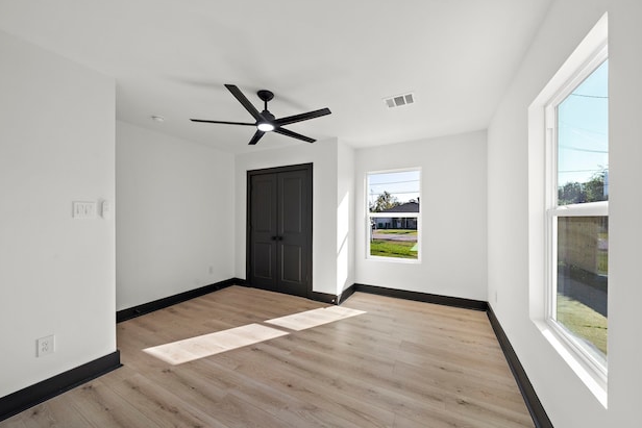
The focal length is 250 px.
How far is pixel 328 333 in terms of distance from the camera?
2.79 m

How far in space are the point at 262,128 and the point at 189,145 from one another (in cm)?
220

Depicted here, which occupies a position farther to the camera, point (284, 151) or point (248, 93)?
point (284, 151)

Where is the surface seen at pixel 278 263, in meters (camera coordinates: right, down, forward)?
(-0.74, 0.88, 4.35)

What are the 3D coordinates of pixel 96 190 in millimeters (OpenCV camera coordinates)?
(-1890, -201, 2093)

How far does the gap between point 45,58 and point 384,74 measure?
2.59 m

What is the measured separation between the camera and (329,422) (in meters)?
1.59

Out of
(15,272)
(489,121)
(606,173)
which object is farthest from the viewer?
(489,121)

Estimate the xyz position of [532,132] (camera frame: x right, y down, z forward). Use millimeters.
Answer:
(1505, -579, 1766)

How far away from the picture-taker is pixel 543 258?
1.73 metres

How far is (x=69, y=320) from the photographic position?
192cm

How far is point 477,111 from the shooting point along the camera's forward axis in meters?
2.88

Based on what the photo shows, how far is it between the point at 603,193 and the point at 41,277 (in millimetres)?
3473

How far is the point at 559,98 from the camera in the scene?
156 cm

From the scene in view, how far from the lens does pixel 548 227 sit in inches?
66.8

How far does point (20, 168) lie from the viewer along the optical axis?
1.72 m

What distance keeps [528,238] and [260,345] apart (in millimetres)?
2539

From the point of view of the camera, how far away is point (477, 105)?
107 inches

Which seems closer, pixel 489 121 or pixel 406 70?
pixel 406 70

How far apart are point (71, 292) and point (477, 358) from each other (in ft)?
11.5

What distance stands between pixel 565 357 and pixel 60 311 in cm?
331

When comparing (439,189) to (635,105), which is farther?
(439,189)

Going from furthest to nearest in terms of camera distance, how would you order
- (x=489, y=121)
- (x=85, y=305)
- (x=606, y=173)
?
(x=489, y=121)
(x=85, y=305)
(x=606, y=173)
